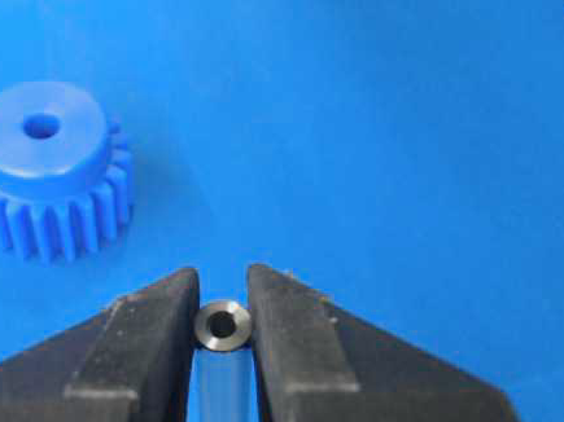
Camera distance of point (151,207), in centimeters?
Roughly 34.2 centimeters.
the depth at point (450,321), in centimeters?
Roughly 31.9 centimeters.
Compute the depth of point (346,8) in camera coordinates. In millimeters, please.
The camera is 438 millimeters from point (346,8).
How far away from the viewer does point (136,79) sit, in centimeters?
39.0 centimeters from the camera.
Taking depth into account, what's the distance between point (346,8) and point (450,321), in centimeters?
About 18.9 centimeters.
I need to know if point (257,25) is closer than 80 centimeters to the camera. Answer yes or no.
yes
